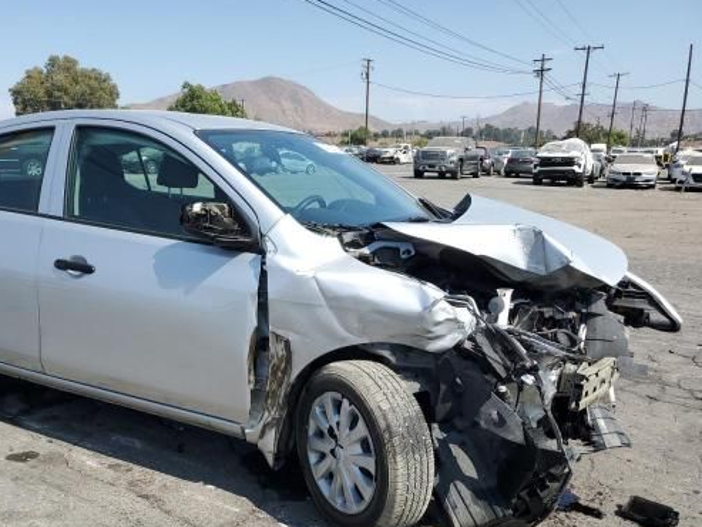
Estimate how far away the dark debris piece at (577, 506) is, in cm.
380.7
